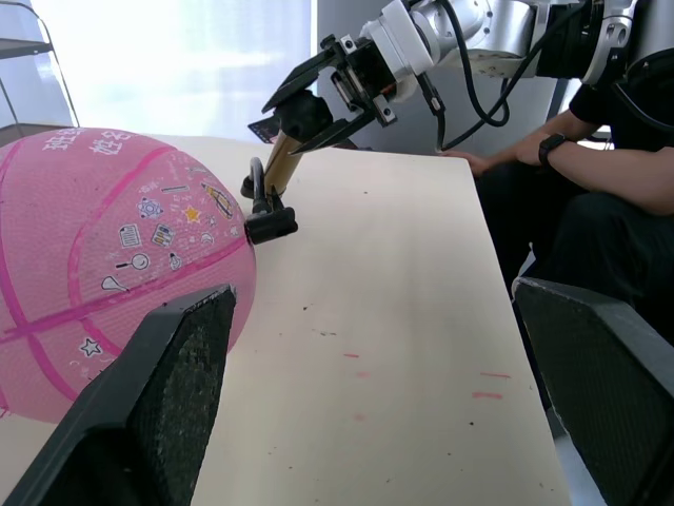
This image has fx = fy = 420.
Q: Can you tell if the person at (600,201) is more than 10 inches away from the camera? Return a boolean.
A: True
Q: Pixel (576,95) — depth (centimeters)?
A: 95.7 centimeters
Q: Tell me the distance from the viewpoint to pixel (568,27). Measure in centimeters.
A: 32.3 centimeters
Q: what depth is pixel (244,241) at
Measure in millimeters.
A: 242 millimeters
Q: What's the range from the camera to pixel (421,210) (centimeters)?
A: 52.5 centimeters
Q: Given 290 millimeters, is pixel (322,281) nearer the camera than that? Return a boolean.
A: False
